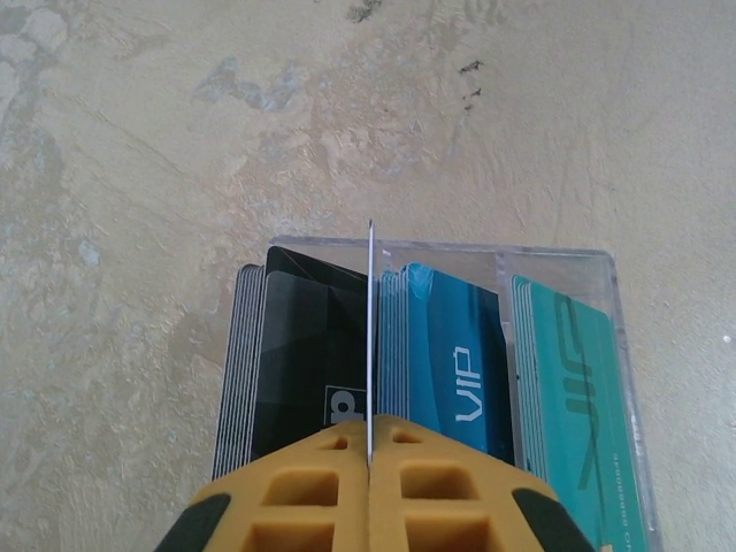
The point at (92,531) — depth, in inches? Just the number.
6.7
Tell which is farther away: the point at (147,62) or the point at (350,162).
point at (147,62)
Check which of the point at (281,221) and the point at (351,40) is farther from the camera.
point at (351,40)
I'd like the distance from the camera to the point at (451,89). I need it in inches. Just the number.
8.6
Along the viewing direction, how far away is the point at (707,189), in inches? Just the number.
7.1
